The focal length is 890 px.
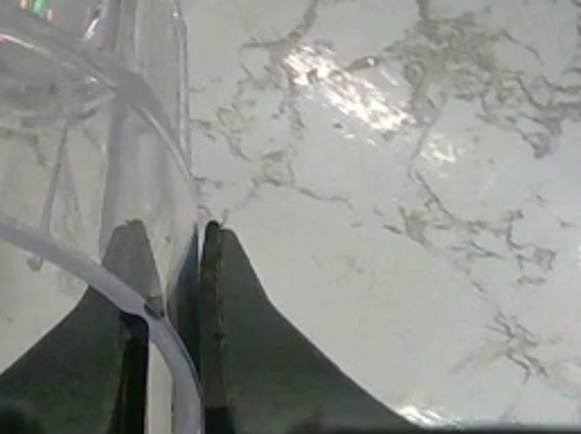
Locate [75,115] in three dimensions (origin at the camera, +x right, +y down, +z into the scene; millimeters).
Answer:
(-33, -16, 133)

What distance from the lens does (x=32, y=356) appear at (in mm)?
88

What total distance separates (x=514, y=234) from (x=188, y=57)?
0.090 metres

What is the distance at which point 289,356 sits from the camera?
90 millimetres

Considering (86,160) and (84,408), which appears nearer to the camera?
(84,408)

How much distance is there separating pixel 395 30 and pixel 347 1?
0.040 ft

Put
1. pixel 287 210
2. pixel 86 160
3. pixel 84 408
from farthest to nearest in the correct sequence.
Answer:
1. pixel 287 210
2. pixel 86 160
3. pixel 84 408

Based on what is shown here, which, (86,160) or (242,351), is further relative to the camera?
(86,160)

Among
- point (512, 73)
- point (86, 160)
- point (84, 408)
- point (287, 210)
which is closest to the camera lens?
point (84, 408)

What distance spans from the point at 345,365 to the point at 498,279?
4.7cm

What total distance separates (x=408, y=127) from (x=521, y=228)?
0.040m

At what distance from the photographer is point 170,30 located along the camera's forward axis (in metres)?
0.185

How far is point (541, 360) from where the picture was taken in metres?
0.245

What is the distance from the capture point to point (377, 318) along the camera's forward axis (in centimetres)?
23.6

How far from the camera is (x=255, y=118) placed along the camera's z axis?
0.663ft

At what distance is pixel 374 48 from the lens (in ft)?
0.630

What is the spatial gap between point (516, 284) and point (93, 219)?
13.8 centimetres

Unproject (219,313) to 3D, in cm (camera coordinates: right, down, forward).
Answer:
(-0.8, 1.1, 10.2)

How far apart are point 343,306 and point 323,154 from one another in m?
0.047

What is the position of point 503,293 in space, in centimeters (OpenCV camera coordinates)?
(5.3, 1.9, 23.2)

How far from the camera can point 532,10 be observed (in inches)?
7.38

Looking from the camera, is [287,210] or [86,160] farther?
[287,210]

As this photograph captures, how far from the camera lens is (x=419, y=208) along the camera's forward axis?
0.711ft
